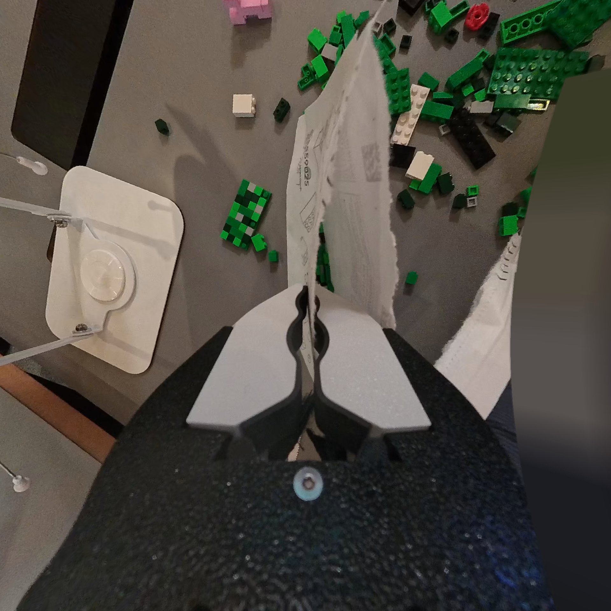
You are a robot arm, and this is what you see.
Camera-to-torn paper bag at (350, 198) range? about 10.0 cm
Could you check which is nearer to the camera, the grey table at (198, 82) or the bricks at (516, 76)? the bricks
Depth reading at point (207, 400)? about 6.9 cm
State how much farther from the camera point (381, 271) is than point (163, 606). about 6.6 cm
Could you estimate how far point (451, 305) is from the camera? about 24.7 cm
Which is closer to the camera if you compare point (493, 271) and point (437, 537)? point (437, 537)
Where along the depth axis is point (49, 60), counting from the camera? about 29.0 cm
